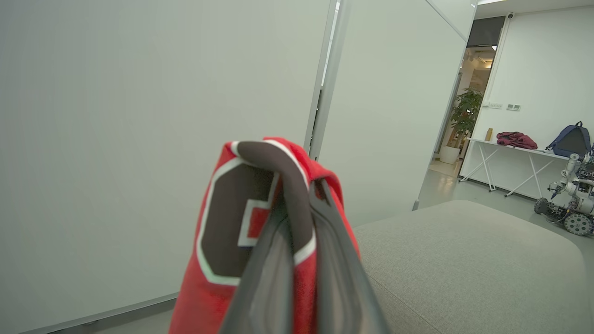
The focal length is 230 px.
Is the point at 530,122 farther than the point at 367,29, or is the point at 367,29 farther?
the point at 530,122

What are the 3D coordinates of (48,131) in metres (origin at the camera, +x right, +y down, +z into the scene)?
(-0.465, -0.053, 0.397)

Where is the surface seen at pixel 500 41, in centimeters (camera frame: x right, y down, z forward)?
(320.8, -187.4, 345.2)

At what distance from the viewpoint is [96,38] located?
39.8 cm

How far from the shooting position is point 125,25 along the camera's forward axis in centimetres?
41.7

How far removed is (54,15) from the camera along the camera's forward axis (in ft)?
1.156

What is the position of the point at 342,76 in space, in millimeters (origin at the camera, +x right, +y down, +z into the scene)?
(159, -294, 805)

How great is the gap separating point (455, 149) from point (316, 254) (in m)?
5.415

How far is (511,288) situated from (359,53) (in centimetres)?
79.6

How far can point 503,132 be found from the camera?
3.364m

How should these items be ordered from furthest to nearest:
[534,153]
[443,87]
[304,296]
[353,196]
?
[534,153]
[443,87]
[353,196]
[304,296]

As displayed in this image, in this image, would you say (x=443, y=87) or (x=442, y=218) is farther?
(x=443, y=87)

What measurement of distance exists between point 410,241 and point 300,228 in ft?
2.178

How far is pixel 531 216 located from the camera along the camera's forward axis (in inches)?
104.49

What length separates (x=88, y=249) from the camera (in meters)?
0.489

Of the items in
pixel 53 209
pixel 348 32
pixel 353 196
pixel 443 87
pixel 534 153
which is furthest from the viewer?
pixel 534 153

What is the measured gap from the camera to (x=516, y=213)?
269.7cm

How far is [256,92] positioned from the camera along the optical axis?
2.068 ft

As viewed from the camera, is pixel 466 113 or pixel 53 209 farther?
pixel 466 113

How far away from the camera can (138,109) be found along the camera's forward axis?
47.5 cm

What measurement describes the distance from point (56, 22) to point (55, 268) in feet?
1.638

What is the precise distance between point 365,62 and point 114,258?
3.196 ft

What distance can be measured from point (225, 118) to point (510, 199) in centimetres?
431.4
